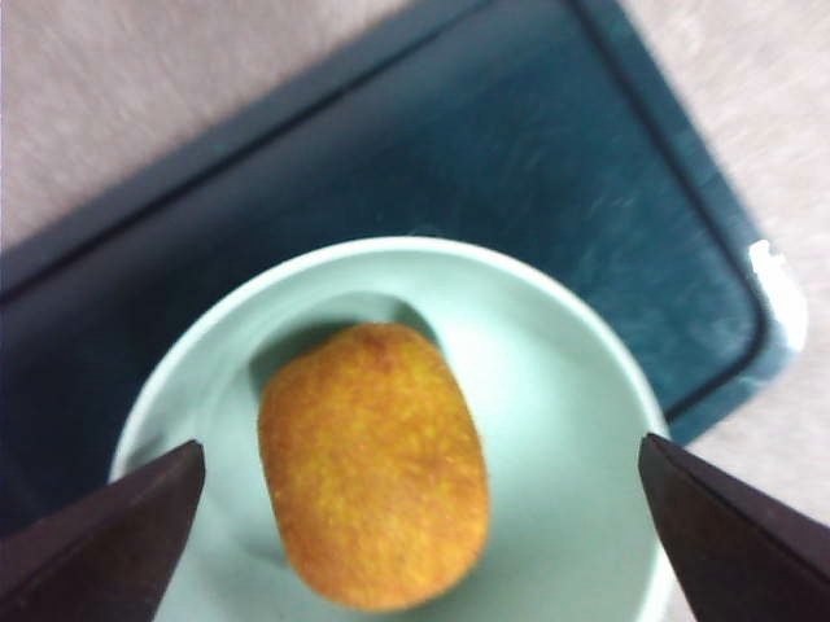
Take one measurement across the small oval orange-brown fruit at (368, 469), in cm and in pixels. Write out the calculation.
True size: about 5.3 cm
Edge pixels: (270, 496), (479, 440)
Size in the image = sqrt((479 - 270)^2 + (496 - 440)^2) = 216 px
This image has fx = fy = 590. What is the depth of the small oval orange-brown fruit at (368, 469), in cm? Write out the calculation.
Distance = focal length * true size / size in the image = 590 * 5.3 / 216 = 14.5 cm
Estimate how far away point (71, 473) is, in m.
0.172
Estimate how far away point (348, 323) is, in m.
0.173
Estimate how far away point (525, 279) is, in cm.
13.6
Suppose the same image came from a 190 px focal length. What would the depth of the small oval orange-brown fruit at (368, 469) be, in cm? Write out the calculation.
Distance = focal length * true size / size in the image = 190 * 5.3 / 216 = 4.7 cm
